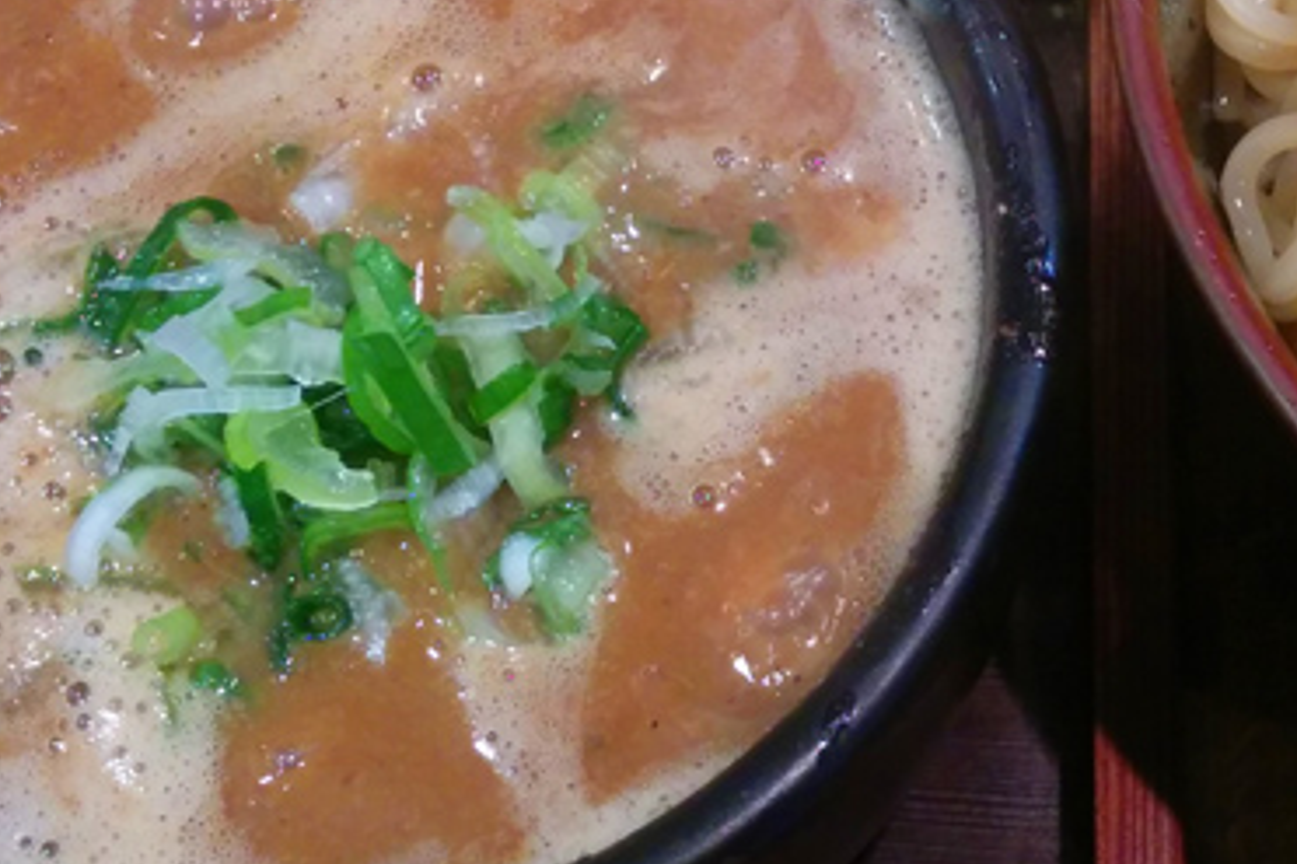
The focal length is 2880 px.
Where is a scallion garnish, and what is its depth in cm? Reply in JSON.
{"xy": [358, 407], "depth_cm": 27.1}
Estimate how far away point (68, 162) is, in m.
0.29
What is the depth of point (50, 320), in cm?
28.3
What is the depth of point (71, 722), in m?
0.27
